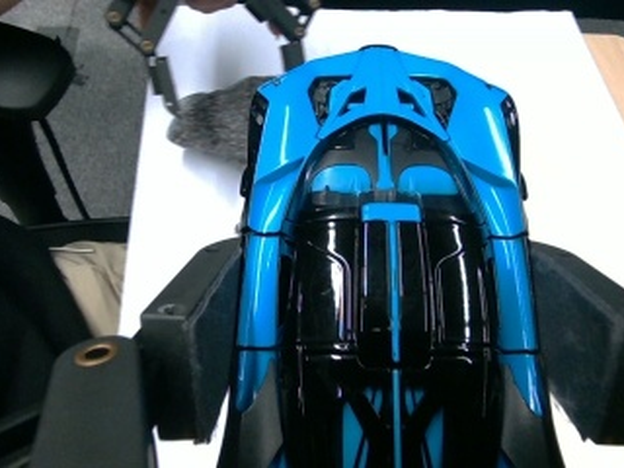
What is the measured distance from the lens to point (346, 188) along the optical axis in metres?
0.089

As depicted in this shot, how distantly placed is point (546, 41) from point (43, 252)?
2.018 feet

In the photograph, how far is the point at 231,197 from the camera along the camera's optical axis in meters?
0.381

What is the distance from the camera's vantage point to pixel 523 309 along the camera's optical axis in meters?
0.081

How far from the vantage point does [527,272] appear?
8.4cm

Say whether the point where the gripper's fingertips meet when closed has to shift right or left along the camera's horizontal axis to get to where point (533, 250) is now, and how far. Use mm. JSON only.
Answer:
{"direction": "right", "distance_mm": 31}

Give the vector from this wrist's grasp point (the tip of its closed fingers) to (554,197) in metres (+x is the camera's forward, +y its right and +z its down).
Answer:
(0.290, 0.223, -0.042)

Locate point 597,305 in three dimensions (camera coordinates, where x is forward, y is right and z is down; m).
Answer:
(0.069, 0.049, 0.012)

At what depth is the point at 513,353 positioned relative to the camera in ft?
0.257

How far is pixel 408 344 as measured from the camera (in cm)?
7.6

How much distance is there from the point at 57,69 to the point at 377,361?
1.442 ft

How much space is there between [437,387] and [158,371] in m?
0.048

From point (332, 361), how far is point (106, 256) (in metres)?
0.442

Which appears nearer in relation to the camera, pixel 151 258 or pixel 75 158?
pixel 151 258

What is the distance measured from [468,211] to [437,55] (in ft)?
1.487

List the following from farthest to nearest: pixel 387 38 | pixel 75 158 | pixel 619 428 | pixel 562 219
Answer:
pixel 75 158
pixel 387 38
pixel 562 219
pixel 619 428

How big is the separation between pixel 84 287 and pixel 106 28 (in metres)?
1.265

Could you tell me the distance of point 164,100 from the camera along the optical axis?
0.286m

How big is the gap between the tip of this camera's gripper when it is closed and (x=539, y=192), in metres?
0.361

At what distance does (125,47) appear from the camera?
1359 millimetres

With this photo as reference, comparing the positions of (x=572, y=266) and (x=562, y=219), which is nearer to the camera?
(x=572, y=266)

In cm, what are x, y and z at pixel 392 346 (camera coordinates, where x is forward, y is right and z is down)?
(7.6, 1.5, 2.0)

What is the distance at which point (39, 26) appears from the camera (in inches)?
54.14

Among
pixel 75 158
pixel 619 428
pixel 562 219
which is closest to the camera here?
pixel 619 428

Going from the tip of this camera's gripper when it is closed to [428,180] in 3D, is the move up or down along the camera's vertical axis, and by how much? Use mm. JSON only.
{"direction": "up", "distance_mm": 18}

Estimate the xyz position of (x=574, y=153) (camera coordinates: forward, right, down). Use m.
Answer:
(0.427, 0.276, -0.085)

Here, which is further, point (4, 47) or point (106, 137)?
point (106, 137)
